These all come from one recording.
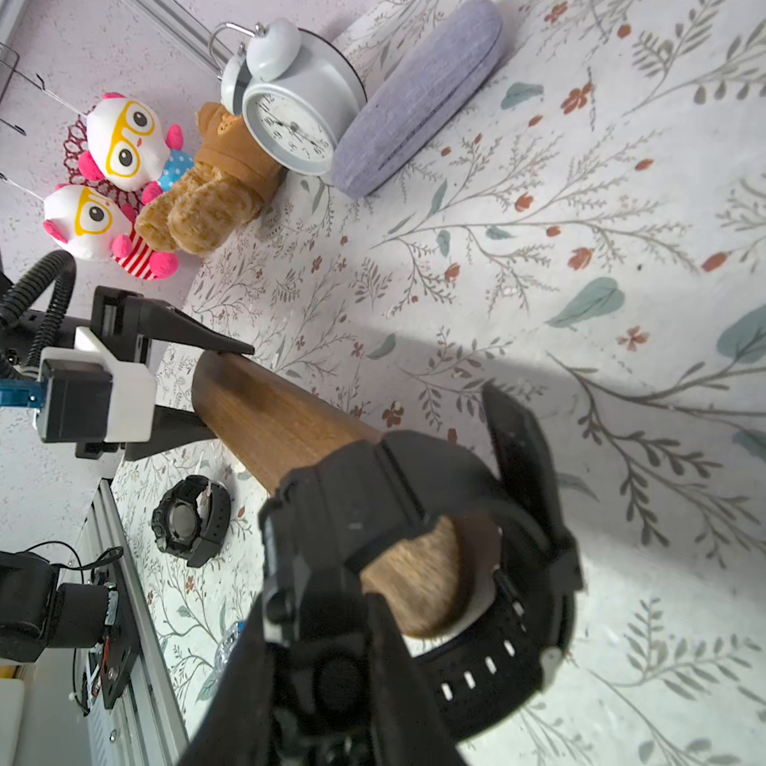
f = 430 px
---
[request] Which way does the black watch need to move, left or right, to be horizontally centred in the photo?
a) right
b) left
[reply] a
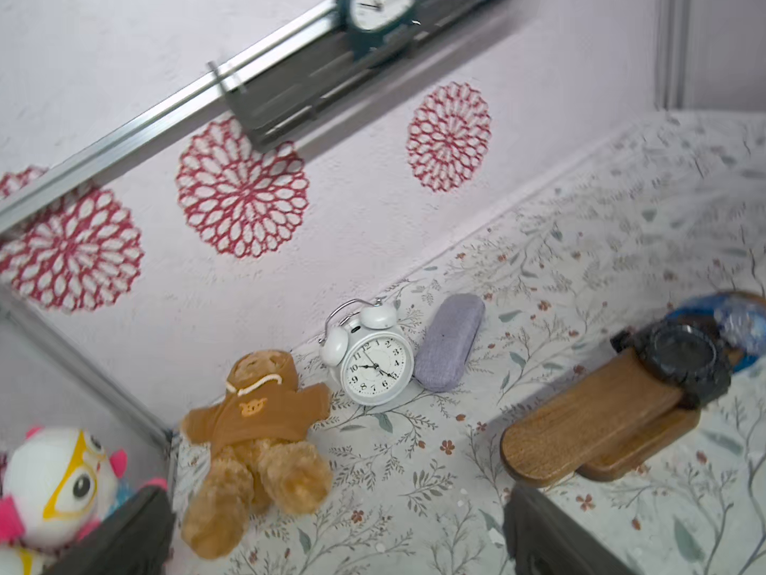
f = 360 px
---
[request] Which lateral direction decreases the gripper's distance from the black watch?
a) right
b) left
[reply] a
